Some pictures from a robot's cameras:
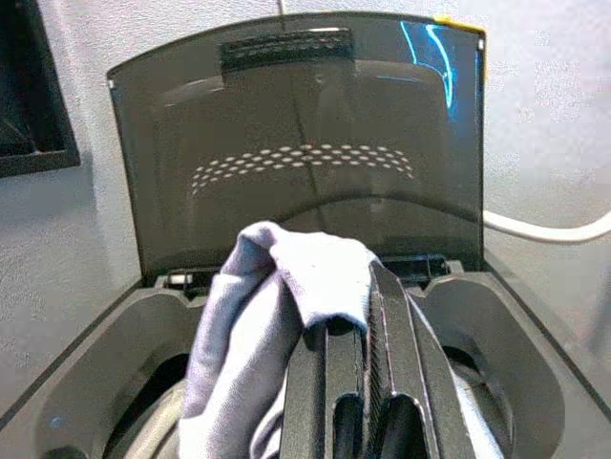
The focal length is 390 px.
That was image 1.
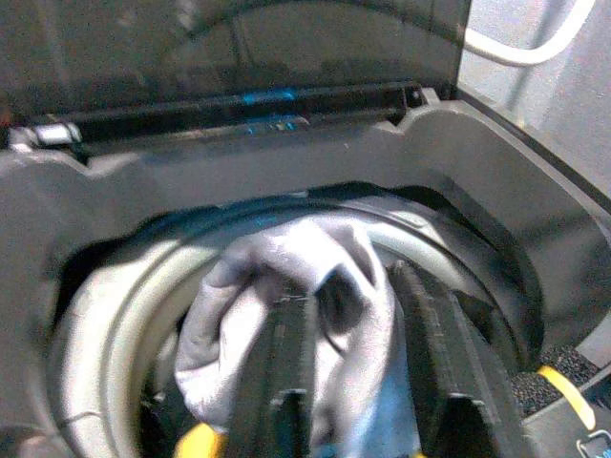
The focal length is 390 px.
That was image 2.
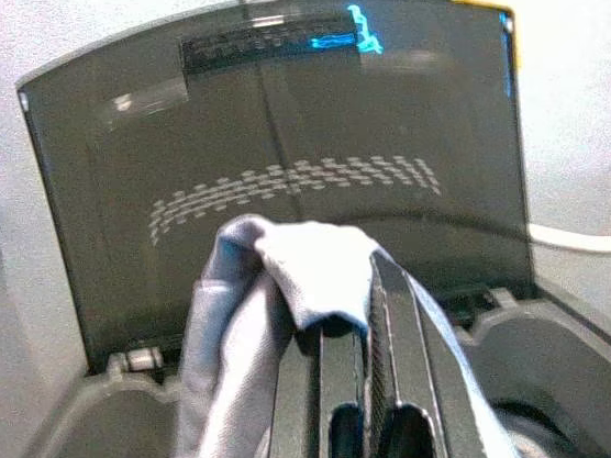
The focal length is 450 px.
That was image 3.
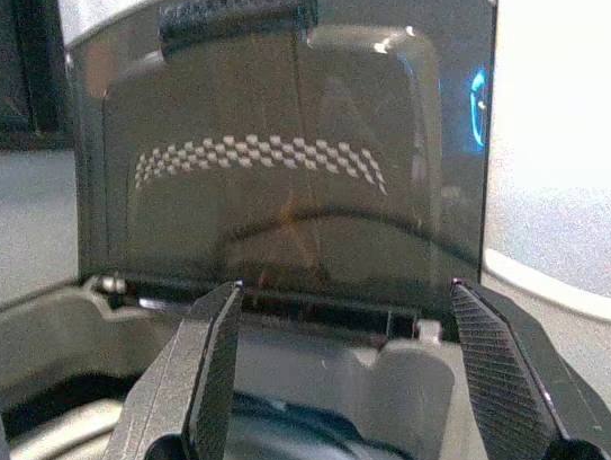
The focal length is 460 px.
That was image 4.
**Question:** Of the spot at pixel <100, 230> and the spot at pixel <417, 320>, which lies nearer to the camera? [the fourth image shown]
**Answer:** spot at pixel <417, 320>

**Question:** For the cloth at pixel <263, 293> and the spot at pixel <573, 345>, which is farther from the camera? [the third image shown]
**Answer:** spot at pixel <573, 345>

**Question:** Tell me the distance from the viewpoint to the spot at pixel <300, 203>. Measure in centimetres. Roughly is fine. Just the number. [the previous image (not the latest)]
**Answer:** 41

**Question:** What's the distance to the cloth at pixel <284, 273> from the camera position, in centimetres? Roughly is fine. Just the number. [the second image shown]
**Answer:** 10

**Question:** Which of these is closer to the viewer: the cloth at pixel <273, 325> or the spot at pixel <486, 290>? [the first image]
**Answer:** cloth at pixel <273, 325>

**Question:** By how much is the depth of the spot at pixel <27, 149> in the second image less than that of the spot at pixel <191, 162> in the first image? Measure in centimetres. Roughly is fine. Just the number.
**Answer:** 19

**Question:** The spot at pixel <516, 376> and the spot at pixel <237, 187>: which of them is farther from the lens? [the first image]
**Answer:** spot at pixel <237, 187>

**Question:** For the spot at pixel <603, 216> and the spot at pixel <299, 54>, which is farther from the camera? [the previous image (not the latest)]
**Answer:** spot at pixel <603, 216>

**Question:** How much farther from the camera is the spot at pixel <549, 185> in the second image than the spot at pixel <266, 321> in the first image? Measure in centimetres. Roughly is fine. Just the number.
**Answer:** 21

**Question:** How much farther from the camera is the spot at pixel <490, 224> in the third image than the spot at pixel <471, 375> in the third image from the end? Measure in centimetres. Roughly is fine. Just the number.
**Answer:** 35

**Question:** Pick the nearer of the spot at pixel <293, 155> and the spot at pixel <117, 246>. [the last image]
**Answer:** spot at pixel <293, 155>

